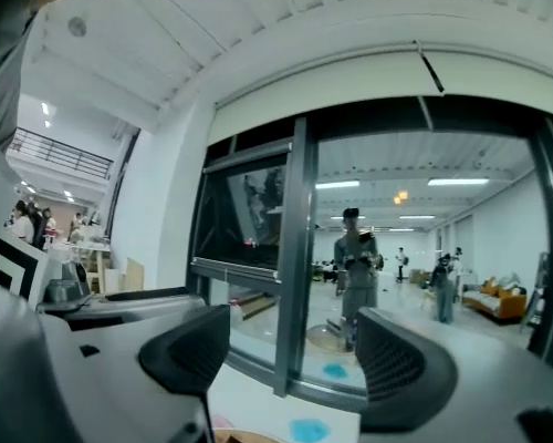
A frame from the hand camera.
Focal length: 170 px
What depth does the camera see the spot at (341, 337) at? 123 centimetres
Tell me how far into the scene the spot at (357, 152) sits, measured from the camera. 233 centimetres
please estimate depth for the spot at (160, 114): 174 centimetres
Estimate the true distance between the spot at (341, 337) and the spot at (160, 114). 321 centimetres
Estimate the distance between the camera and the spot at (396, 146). 199 centimetres
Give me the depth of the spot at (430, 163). 206 centimetres
